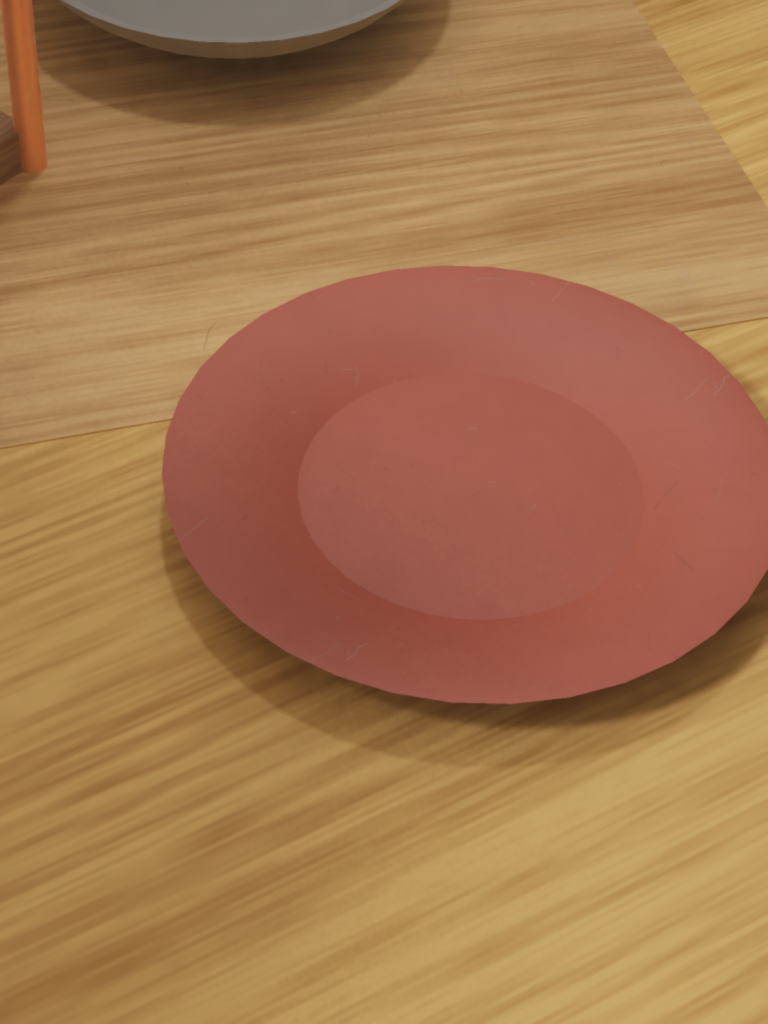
I'd like the distance from the camera to the plate at <471, 484>. 0.633 m
what's the real distance point <755, 177> to the plate at <471, 484> 0.186 m
Judging from the image, how far is point <702, 419> from point <95, 322>? 0.190 m
